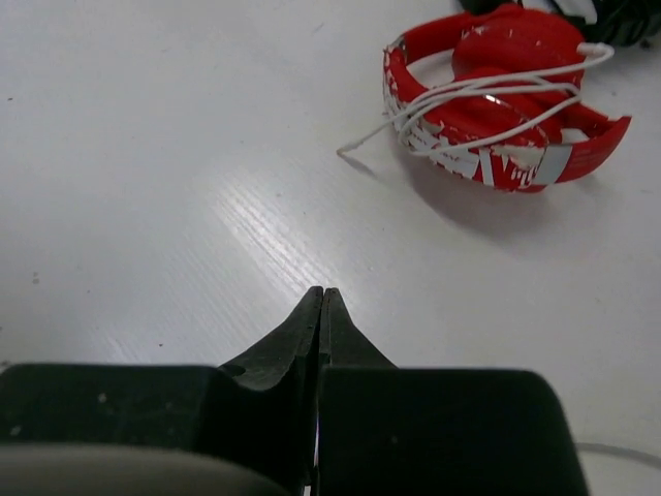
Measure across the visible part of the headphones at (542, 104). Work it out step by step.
Real size ≈ 14.8 cm
Opposite edges: (384, 70), (629, 123)
Apparent size = √((629 − 384)² + (123 − 70)²) = 251 px
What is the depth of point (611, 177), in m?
0.287
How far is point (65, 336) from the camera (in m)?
0.276
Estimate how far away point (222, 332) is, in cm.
27.0
